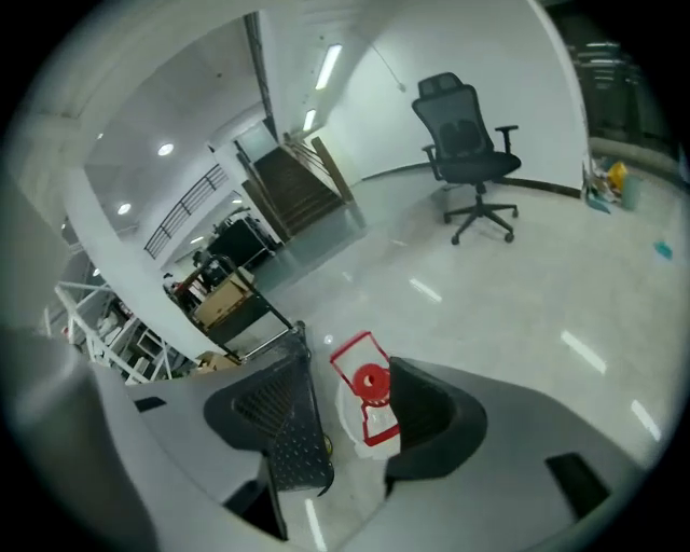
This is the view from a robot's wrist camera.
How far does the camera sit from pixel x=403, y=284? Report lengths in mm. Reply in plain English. Roughly 1093 millimeters.
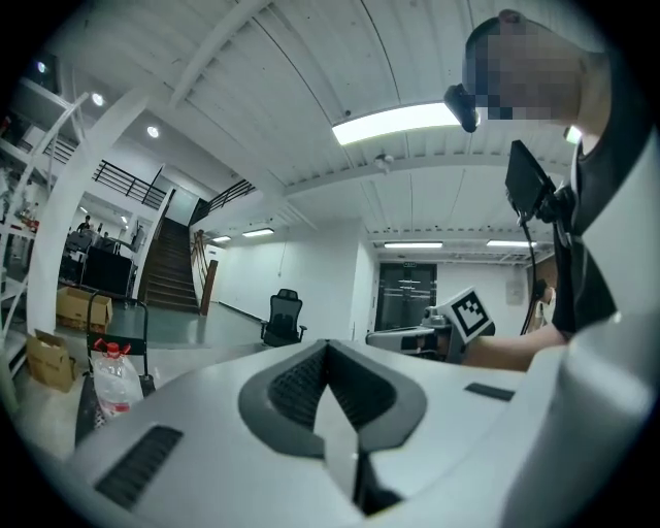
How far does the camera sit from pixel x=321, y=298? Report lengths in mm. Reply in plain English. Roughly 3094 millimeters.
